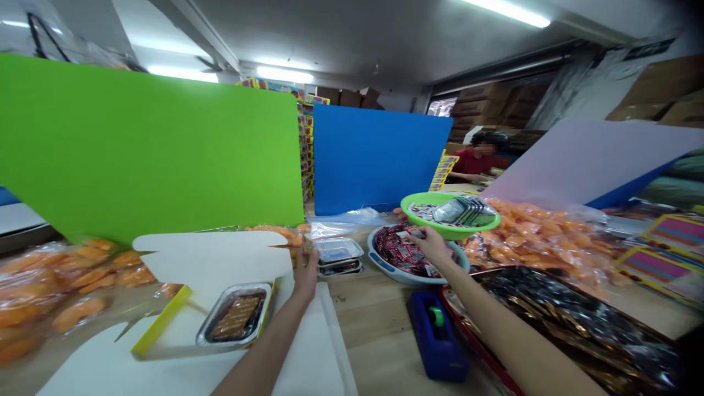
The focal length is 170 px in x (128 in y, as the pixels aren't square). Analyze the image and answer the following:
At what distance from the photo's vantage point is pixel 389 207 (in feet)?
3.08

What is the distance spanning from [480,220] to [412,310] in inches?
15.93

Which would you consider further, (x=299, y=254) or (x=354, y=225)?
(x=354, y=225)

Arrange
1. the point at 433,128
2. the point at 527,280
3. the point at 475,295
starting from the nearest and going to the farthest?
1. the point at 475,295
2. the point at 527,280
3. the point at 433,128

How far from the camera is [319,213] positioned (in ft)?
2.76

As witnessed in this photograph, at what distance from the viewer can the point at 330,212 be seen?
2.765 ft

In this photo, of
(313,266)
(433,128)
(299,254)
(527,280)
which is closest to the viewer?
(313,266)

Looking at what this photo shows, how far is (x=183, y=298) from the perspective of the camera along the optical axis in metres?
0.38

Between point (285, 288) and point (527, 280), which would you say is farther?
point (527, 280)

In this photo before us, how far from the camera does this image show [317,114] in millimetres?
599

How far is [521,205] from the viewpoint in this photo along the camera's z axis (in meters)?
0.74

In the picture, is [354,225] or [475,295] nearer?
[475,295]

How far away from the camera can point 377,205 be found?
35.57 inches

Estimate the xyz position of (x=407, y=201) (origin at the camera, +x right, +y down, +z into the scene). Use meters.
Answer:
(0.260, 0.022, 0.711)

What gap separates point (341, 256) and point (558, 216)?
0.92m

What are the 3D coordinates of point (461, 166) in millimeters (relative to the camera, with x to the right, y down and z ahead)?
(1274, -448, 1862)

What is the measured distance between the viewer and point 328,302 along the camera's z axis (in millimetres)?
417

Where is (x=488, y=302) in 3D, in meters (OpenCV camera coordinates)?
(0.228, 0.219, 0.271)

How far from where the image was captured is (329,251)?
504mm

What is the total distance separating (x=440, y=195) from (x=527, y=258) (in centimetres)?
41.5

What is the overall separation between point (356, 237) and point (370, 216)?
0.608 ft

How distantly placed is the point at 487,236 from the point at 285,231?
77.4cm

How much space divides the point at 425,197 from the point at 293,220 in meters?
0.58
